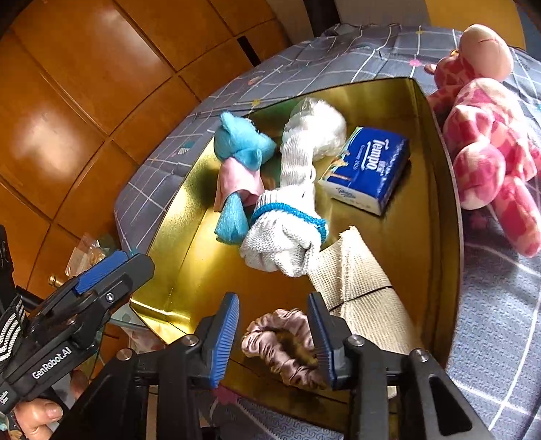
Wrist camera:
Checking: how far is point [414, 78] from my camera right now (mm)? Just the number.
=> 147
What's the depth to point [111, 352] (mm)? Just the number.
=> 779
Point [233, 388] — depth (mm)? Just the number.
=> 98
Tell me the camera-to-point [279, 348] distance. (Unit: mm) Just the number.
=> 134
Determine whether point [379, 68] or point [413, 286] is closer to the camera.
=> point [413, 286]
